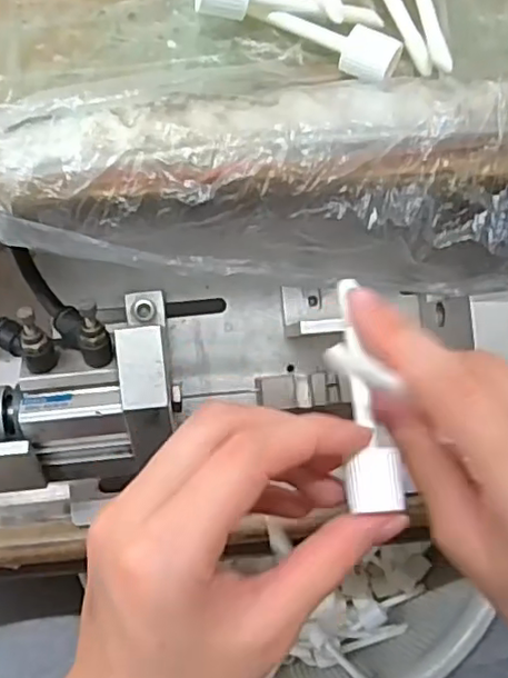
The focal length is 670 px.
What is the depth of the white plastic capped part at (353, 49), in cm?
27.9
